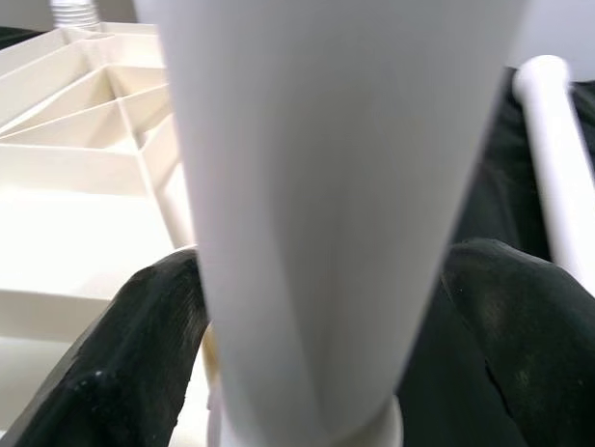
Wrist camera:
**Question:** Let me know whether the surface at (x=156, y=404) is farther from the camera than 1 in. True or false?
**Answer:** true

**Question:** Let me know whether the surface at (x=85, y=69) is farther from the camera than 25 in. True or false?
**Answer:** false

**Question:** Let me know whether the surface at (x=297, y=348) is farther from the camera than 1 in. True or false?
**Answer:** true

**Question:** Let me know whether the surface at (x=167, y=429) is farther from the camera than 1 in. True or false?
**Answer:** true

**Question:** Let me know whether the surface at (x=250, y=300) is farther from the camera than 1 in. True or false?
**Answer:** true

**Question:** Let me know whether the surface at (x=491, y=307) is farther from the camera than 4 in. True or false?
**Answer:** false

